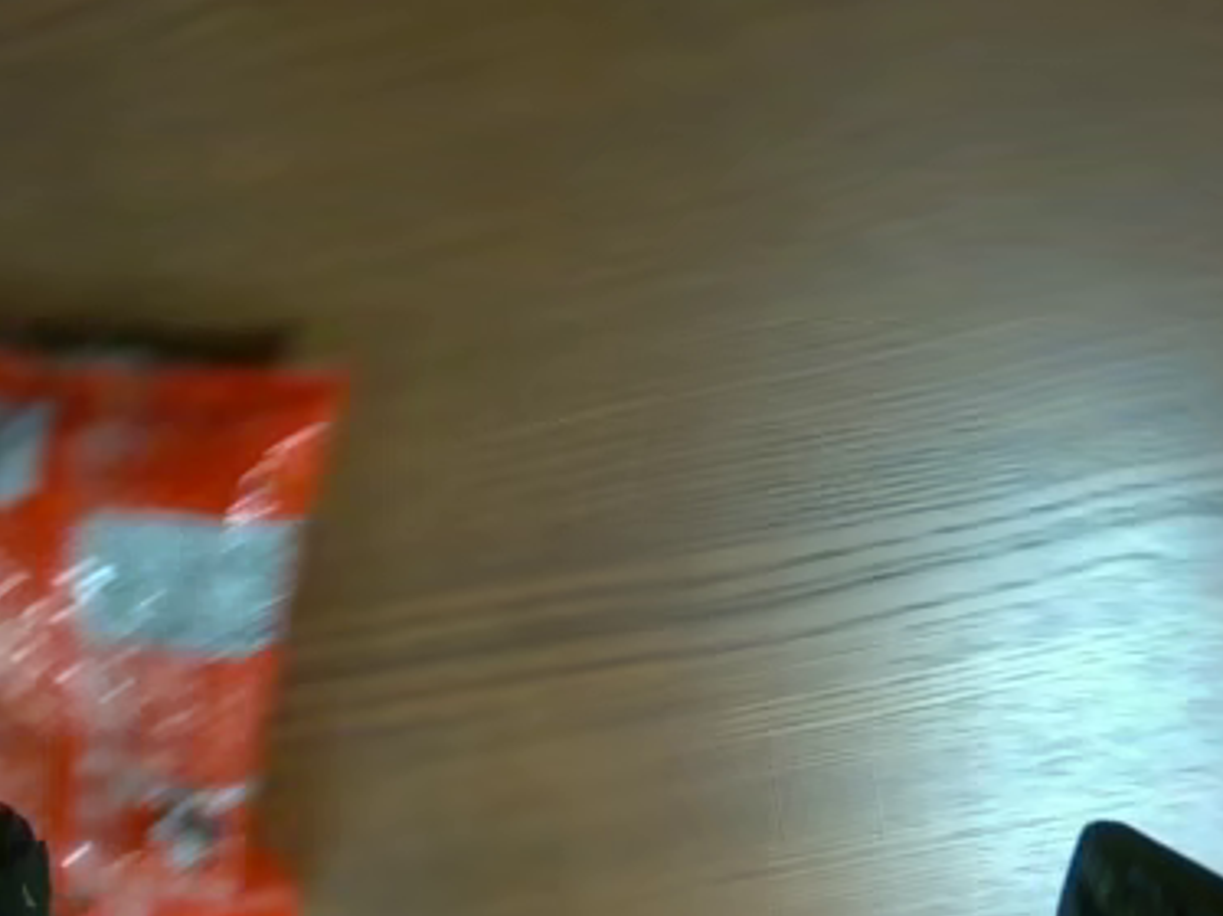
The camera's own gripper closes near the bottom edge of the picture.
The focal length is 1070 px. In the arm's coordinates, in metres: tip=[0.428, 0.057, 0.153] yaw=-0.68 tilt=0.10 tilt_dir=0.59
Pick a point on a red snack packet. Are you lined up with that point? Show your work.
Red snack packet: pixel (76, 492)
Spot straight below the gripper: (533, 413)
Offset right in the picture ≈ -0.094 m
Offset up in the picture ≈ -0.009 m
Picture right, in the arm's axes = (cos(yaw), sin(yaw)) = (cos(-0.68), sin(-0.68)) = (0.778, -0.629)
Picture up, in the arm's axes = (-sin(yaw), cos(yaw)) = (0.629, 0.778)
Move = offset right × picture right + offset up × picture up = -0.094 × (0.778, -0.629) + (-0.009) × (0.629, 0.778) = (-0.079, 0.052) m
Target = tip + move = (0.428, 0.057) + (-0.079, 0.052) = (0.349, 0.109) m
Length of the move = √((-0.079)² + 0.052²) = 0.095 m
Lined up (within 0.02 m)? 0.095 ≥ 0.02, so no
